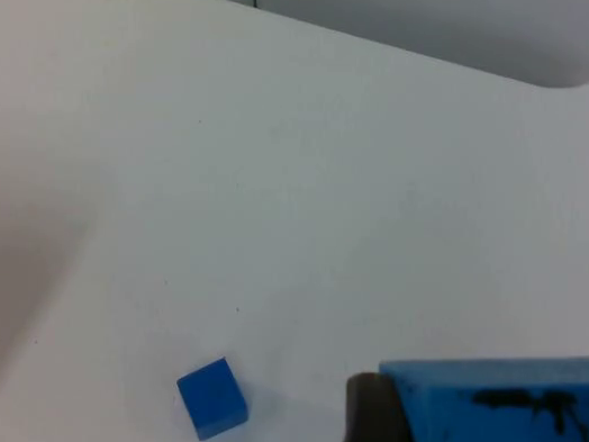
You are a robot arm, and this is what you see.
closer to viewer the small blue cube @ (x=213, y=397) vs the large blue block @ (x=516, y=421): large blue block
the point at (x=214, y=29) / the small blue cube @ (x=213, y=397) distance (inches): 11.9
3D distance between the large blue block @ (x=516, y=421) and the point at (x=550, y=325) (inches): 14.1
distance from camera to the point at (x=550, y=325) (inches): 16.4
